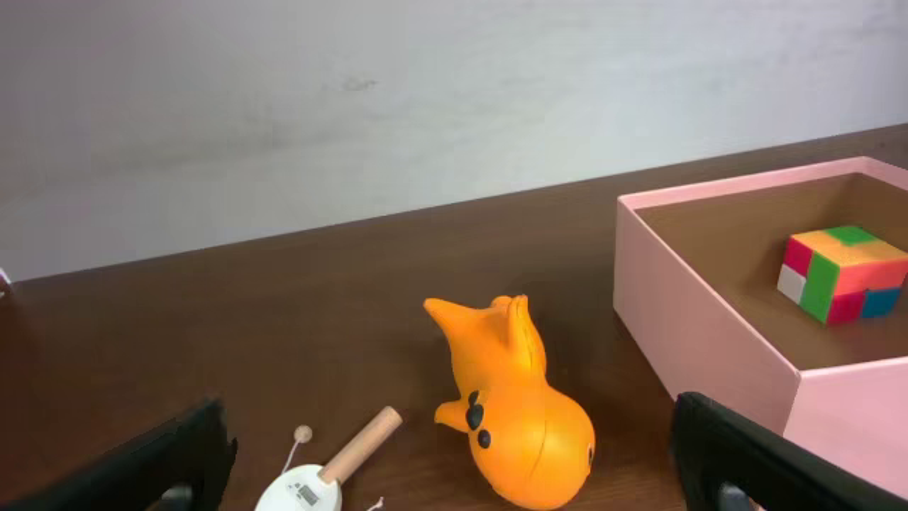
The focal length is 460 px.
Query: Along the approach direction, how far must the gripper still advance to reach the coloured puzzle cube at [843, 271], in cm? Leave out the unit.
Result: 20.1
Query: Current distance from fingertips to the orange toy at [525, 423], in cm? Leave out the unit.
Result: 14.1
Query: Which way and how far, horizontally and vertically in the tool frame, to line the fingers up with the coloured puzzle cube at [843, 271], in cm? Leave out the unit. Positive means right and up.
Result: (26.0, -7.2)
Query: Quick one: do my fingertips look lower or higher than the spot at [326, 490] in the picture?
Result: higher
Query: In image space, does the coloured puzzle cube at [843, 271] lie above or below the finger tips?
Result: above
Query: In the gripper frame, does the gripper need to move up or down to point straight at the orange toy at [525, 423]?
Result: down
